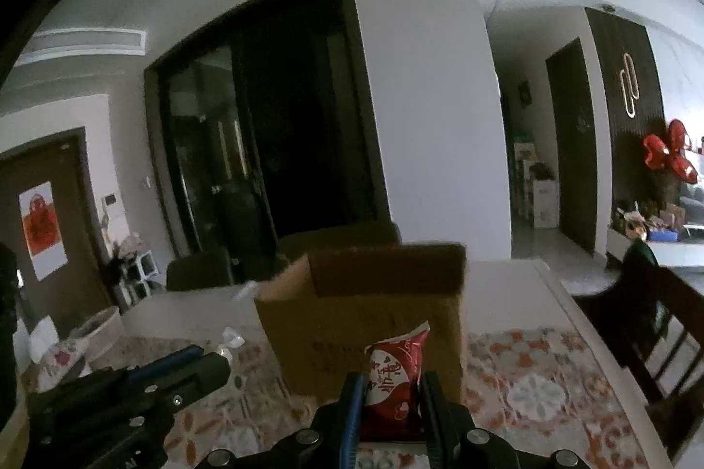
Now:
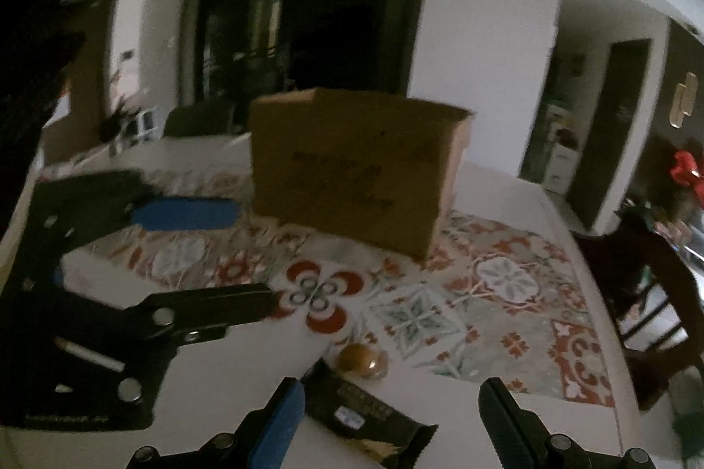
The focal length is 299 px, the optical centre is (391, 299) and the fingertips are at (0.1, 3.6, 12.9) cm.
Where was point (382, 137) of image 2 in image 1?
[393, 325]
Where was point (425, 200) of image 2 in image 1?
[448, 364]
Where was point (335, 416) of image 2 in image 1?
out of view
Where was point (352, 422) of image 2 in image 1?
out of view
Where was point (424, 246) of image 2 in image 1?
[457, 396]
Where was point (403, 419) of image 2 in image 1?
out of view
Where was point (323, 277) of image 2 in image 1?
[376, 456]
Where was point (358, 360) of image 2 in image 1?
out of view
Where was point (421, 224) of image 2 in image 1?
[450, 385]
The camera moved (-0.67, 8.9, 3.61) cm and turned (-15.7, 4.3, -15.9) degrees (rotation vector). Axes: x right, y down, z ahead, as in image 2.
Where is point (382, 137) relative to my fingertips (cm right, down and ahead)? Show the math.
Same point in image 1: (393, 325)
Lens distortion: too large to triangulate
Estimated depth: about 23.8 cm
Right of the camera: about -0.8 cm
Down from the camera: about -14.4 cm
Offset = (right, down, depth) - fingertips = (-0.8, -14.4, 23.8) - (0.1, 3.6, 12.9) = (-0.9, -18.0, 10.9) cm
Between the fingers? no
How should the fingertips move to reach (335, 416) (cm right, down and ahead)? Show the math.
Same point in image 1: out of view, so can't triangulate
Estimated depth: about 16.9 cm
Right of the camera: about -3.4 cm
Down from the camera: about 7.1 cm
Offset = (right, down, depth) - fingertips = (-3.4, 7.1, 16.9) - (0.1, 3.6, 12.9) = (-3.5, 3.5, 4.0) cm
Between the fingers? no
